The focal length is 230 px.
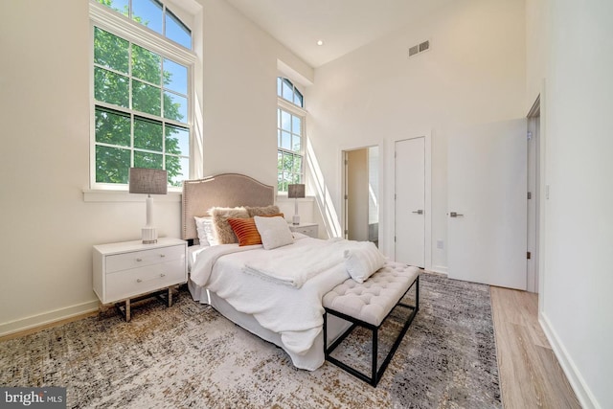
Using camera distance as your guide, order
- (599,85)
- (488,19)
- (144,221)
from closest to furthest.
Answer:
(599,85), (144,221), (488,19)

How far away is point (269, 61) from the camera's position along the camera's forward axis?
12.8 feet

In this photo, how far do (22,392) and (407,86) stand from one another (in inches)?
197

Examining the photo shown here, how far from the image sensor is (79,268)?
84.0 inches

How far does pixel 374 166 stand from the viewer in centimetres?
520

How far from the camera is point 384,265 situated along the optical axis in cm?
216

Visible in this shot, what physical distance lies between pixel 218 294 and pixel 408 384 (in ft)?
5.11

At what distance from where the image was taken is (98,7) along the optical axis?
2215mm

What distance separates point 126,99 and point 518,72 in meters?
4.63

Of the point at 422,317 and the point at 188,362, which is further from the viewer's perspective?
the point at 422,317

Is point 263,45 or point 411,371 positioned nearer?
point 411,371

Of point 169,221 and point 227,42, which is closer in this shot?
point 169,221

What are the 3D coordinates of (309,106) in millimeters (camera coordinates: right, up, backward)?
(74, 2158, -5031)

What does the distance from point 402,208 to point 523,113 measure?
188 centimetres

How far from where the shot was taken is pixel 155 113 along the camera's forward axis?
2.72 m

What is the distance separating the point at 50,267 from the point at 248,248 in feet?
5.50

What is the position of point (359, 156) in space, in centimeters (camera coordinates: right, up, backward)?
(124, 112, -531)

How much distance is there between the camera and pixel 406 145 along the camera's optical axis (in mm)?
3730

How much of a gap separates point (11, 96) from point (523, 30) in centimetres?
525

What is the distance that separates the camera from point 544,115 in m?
1.98

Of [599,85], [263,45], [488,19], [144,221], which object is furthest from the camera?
[263,45]

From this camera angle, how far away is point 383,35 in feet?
12.9

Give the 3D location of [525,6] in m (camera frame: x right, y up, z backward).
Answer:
(2.67, 2.42, -2.78)
